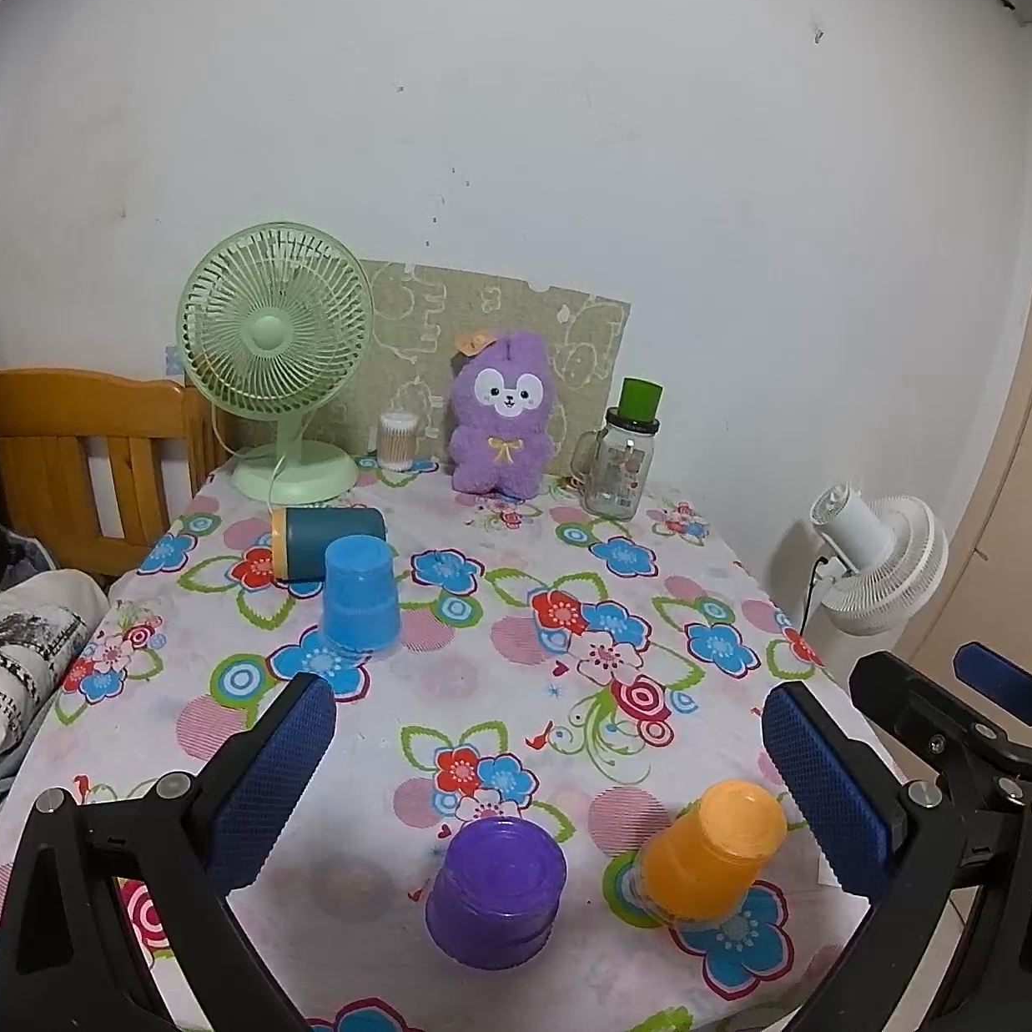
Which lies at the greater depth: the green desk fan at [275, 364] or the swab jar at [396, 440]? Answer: That would be the swab jar.
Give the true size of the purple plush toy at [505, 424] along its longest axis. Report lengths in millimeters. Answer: Around 222 mm long.
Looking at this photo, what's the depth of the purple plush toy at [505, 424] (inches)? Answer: Somewhere near 25.8 in.
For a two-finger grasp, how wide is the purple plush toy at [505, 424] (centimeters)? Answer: Best guess: 12.9 cm.
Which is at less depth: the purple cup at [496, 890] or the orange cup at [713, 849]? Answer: Pretty sure it's the purple cup.
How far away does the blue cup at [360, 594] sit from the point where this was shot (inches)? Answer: Depth: 14.3 in.
